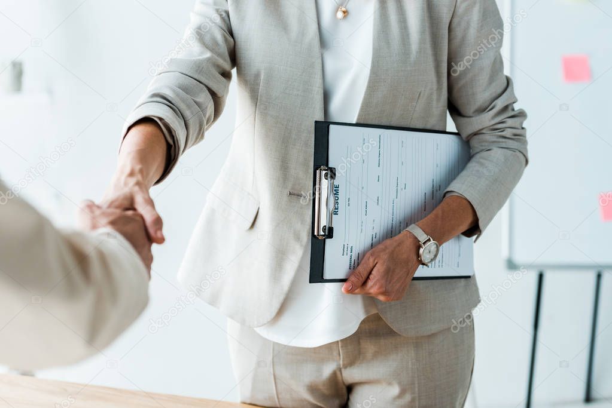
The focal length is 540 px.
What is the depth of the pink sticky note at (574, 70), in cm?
195.9
